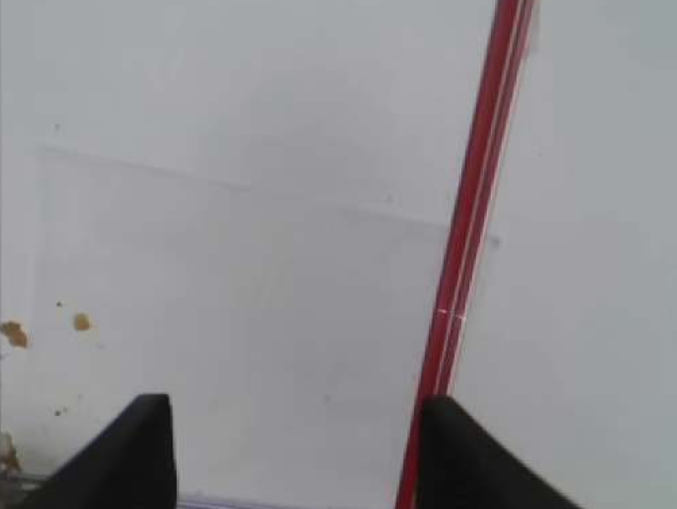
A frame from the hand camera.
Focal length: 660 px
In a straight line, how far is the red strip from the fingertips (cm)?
around 14.6 centimeters
